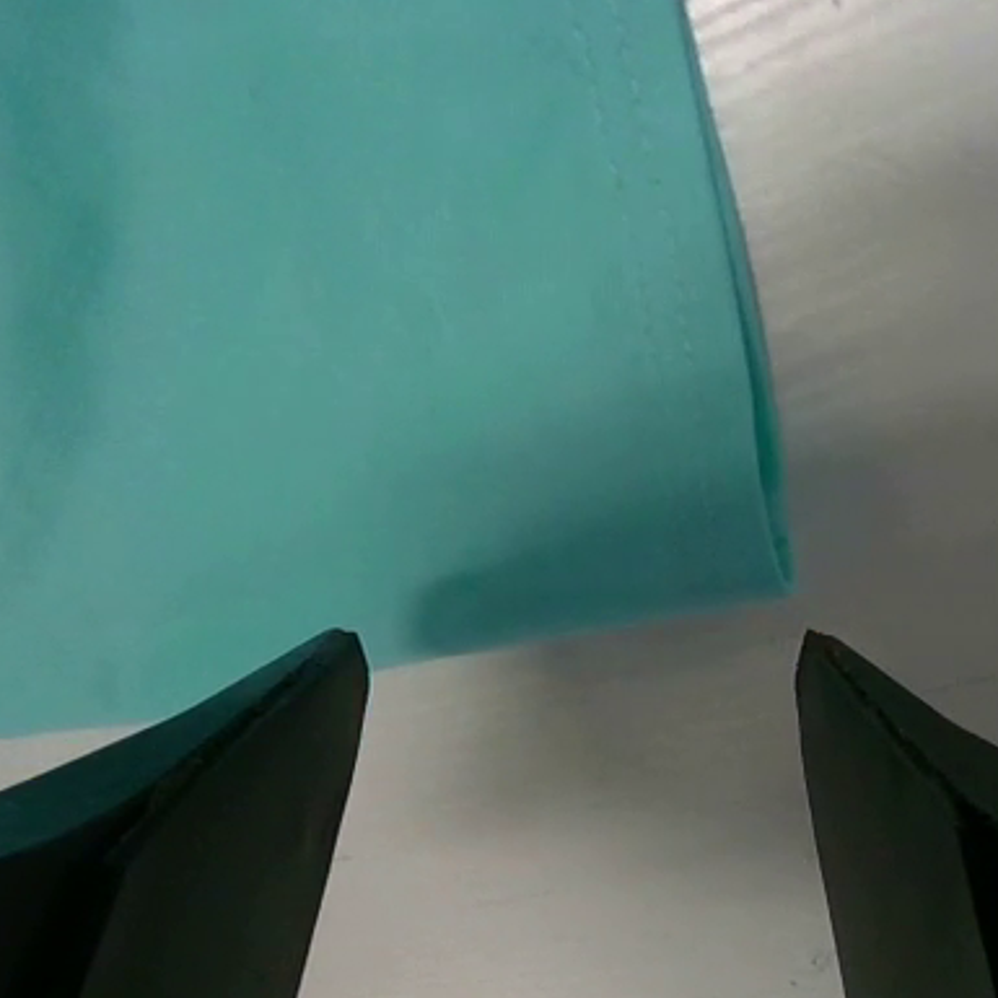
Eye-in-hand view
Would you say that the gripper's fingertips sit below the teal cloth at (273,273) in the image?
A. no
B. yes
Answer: B
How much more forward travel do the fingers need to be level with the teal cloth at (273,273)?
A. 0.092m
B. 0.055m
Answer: B
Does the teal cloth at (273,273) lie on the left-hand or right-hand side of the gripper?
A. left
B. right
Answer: A
